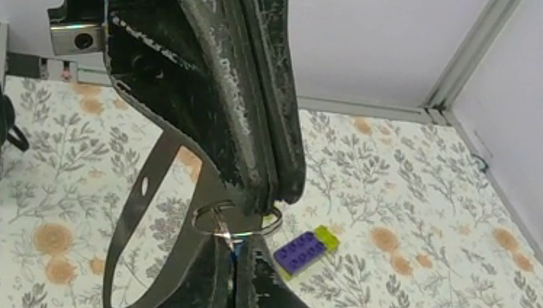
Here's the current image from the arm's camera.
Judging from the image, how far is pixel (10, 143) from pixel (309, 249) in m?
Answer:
It's about 0.343 meters.
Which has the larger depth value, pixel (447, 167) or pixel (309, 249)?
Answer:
Probably pixel (447, 167).
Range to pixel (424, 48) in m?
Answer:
About 1.050 meters from the camera.
